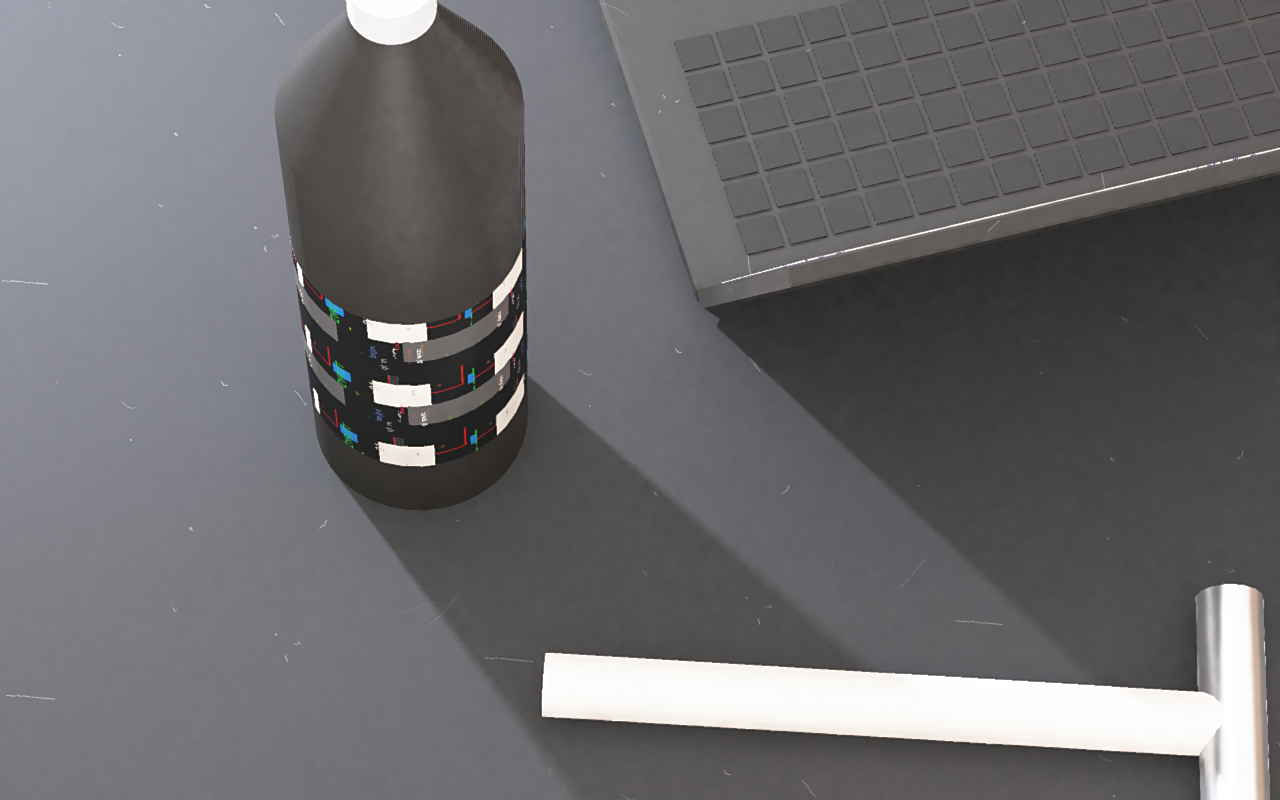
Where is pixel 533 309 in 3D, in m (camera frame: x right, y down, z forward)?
(-0.045, -0.038, 1.424)

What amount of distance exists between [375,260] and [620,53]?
0.30 m

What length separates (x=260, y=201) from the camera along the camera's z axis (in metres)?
1.45

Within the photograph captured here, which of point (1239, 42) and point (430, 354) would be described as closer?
point (430, 354)

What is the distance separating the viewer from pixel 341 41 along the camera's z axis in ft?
3.77

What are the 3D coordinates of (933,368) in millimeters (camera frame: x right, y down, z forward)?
(123, -13, 1415)

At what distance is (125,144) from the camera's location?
1457 millimetres

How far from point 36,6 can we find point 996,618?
0.50m

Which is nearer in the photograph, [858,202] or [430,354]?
[430,354]

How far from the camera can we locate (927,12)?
148.4cm

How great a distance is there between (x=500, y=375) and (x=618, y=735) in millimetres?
151

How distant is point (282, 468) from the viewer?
4.548 ft

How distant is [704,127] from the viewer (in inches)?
57.19

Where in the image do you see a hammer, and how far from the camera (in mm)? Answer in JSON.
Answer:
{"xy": [964, 704], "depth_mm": 1317}

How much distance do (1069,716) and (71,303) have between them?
0.45 m

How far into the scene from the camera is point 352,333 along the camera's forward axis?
125.7 centimetres

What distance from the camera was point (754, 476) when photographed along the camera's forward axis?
54.71 inches
